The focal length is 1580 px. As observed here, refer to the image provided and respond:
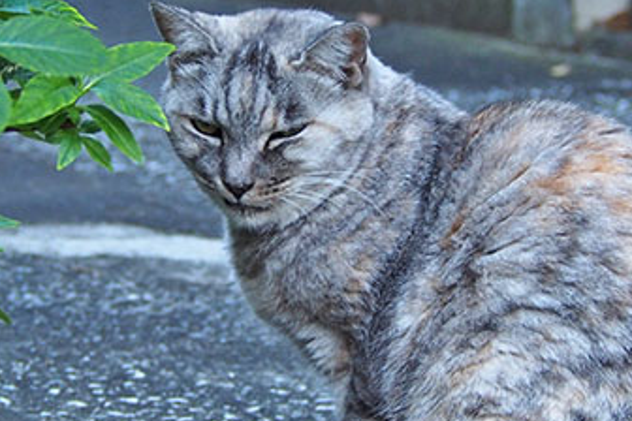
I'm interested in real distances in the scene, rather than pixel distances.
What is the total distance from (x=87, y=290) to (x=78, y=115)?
2.57m

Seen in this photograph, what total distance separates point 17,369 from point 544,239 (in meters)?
1.68

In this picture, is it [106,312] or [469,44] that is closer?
[106,312]

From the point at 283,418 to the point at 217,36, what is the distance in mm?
964

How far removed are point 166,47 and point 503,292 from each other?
923mm

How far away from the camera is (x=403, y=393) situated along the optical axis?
2.88 m

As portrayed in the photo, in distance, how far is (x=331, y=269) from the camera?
3.07 metres

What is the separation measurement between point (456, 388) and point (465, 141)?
0.64 meters

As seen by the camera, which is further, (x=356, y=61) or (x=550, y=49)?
(x=550, y=49)

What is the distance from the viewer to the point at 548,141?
302cm

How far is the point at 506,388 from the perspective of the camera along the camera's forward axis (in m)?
2.67

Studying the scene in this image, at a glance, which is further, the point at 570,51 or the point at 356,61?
the point at 570,51

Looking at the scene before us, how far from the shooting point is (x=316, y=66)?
320cm

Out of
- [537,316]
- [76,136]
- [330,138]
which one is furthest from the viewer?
[330,138]

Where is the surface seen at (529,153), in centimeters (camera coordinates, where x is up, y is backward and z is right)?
(11, -301, 40)

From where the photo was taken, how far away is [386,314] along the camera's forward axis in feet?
9.75

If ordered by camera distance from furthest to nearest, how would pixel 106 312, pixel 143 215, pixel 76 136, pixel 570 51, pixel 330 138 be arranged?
pixel 570 51
pixel 143 215
pixel 106 312
pixel 330 138
pixel 76 136

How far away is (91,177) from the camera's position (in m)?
6.08

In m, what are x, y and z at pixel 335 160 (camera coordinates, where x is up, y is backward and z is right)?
(0.10, -3.21, 0.04)

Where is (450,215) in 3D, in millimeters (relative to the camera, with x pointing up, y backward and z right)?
(-9, -3013, 256)

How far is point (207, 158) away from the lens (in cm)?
318

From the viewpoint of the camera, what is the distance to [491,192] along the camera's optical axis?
298cm

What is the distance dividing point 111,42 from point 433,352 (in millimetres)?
6110
